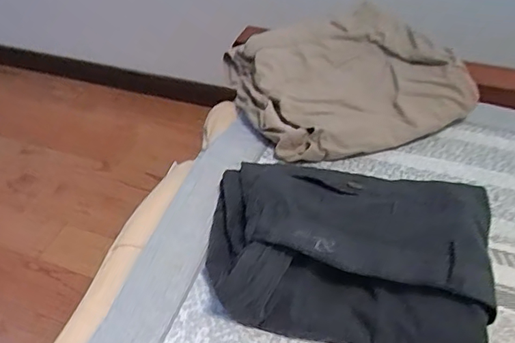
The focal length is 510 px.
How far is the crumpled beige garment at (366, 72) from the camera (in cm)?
68.1
